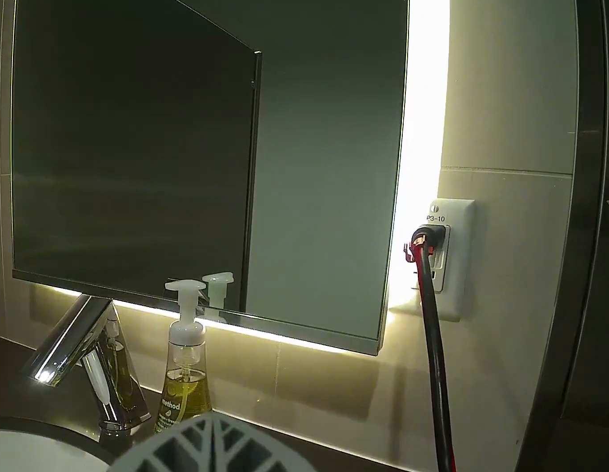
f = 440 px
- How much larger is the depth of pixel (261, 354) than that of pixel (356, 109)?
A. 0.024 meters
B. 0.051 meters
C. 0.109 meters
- C. 0.109 meters
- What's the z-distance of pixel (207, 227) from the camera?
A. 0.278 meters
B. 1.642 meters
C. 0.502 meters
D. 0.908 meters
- C. 0.502 meters
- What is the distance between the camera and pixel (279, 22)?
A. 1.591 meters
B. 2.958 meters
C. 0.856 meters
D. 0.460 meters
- D. 0.460 meters
